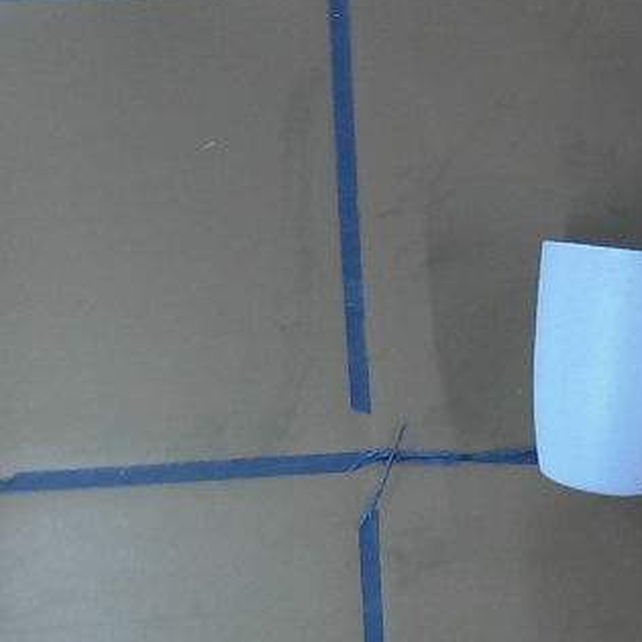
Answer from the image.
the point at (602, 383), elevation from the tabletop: 6.0 cm
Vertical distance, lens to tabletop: 46.5 cm
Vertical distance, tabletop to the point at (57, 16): 0.0 cm
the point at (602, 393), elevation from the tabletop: 5.9 cm
